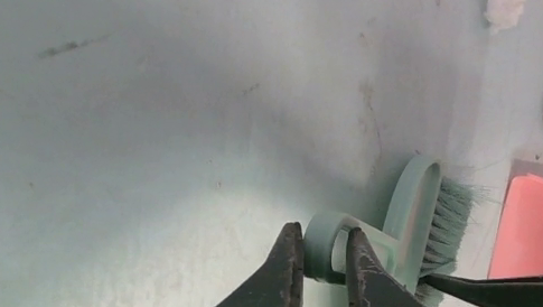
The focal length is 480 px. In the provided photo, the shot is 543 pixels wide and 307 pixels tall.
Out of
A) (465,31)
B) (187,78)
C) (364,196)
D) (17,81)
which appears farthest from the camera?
(465,31)

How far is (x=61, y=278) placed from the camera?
0.438ft

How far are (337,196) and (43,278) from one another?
11.5 cm

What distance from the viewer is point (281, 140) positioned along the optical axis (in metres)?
0.180

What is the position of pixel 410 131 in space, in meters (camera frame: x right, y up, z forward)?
(0.070, 0.011, 0.236)

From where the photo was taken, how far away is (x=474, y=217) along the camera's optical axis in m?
0.301

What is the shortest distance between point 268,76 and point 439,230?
145mm

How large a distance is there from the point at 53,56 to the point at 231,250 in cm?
8.2

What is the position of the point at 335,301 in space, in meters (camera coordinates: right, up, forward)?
(0.012, -0.027, 0.086)

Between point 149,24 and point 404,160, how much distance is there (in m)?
0.143

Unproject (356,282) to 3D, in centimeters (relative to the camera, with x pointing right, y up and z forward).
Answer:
(1.8, -2.7, 9.8)

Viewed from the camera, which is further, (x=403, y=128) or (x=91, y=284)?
(x=403, y=128)

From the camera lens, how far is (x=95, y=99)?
0.134m

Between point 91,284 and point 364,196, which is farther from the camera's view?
point 364,196

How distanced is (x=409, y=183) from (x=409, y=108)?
3.8cm

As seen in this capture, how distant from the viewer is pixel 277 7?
0.170 meters

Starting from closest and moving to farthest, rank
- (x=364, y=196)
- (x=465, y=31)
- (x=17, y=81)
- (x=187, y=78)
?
(x=17, y=81), (x=187, y=78), (x=364, y=196), (x=465, y=31)

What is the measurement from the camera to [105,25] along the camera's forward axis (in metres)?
0.133

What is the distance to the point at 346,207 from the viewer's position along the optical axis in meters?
0.210

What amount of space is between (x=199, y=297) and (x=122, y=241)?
36 mm

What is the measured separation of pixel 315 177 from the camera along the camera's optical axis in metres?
0.194

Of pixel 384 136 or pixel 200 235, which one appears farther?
pixel 384 136

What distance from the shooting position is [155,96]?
0.145 metres
